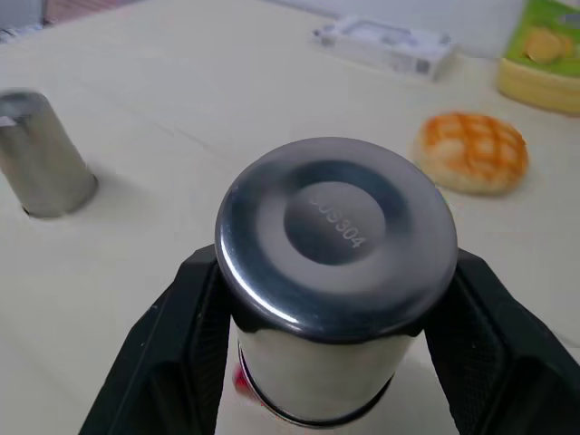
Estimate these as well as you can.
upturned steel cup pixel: (x=335, y=226)
